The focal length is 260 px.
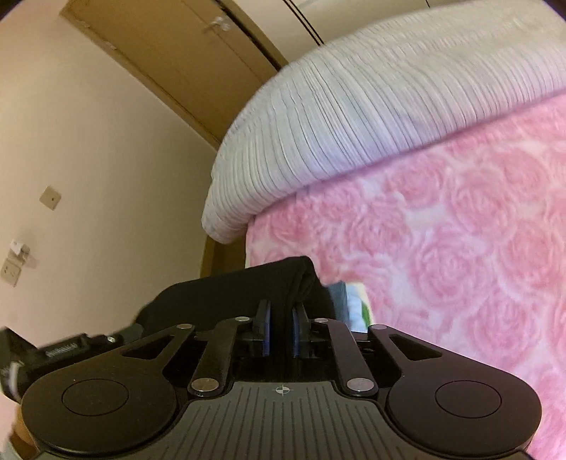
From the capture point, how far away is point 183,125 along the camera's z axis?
5.891 ft

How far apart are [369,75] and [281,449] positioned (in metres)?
0.61

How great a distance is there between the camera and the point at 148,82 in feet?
4.91

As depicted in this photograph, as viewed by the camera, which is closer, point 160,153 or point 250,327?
point 250,327

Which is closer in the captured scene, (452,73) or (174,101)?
(452,73)

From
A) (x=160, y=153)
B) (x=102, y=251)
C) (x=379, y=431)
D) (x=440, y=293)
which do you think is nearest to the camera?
(x=379, y=431)

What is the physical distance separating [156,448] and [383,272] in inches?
15.84

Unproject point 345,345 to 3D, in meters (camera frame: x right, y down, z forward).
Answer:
(0.020, 0.031, 0.078)

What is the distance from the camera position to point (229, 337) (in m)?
0.08

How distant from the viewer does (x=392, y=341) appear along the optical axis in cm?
8.2

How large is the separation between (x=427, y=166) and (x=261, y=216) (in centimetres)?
38.2

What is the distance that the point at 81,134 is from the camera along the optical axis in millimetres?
1038

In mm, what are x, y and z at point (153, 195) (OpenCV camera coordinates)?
(-745, -299, 1411)

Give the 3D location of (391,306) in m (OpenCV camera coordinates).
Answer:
(0.162, 0.088, 0.357)

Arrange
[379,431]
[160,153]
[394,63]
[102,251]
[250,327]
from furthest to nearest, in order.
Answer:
[160,153]
[102,251]
[394,63]
[250,327]
[379,431]

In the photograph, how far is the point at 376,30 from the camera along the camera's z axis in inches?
21.87

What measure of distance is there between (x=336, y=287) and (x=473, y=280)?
0.736 ft

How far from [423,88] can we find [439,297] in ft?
1.25

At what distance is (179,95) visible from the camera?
1631 millimetres

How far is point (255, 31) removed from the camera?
1.27m

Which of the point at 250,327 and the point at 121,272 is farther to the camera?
the point at 121,272

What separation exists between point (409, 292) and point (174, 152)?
1.75 metres

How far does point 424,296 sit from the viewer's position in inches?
13.18
